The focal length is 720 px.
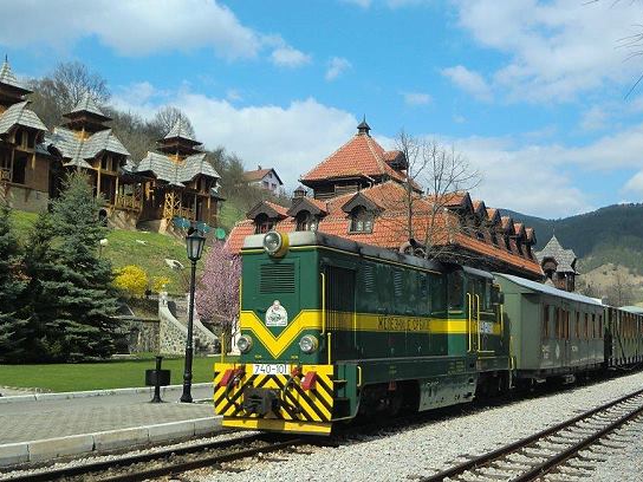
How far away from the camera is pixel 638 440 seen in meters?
13.0

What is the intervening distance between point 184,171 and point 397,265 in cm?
6402

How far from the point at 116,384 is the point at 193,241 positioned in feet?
19.4

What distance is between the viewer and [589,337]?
2653 centimetres

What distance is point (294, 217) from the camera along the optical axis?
42952mm

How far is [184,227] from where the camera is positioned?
72833 mm

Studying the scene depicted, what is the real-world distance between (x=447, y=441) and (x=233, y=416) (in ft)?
11.8

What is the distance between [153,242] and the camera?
63538 millimetres

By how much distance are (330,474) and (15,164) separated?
199ft

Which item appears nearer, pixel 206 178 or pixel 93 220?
pixel 93 220

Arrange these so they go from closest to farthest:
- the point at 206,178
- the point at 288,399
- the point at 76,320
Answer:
the point at 288,399
the point at 76,320
the point at 206,178

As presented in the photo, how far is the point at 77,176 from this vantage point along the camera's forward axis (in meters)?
33.8

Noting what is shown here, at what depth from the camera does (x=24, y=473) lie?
9.02 metres

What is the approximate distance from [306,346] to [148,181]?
64128mm

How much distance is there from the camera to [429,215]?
3510 cm

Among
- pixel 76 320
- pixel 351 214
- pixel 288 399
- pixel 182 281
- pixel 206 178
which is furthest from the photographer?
pixel 206 178

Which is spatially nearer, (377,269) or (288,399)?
(288,399)

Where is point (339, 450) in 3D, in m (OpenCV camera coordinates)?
(0.28, 3.21, 10.97)

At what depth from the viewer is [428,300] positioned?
15092mm

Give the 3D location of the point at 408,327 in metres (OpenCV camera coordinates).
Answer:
(1.71, 1.71, 14.12)

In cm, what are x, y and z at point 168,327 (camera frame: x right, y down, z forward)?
(-875, 497, 4080)

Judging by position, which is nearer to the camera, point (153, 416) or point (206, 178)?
point (153, 416)

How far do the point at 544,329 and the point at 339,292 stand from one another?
10485 millimetres
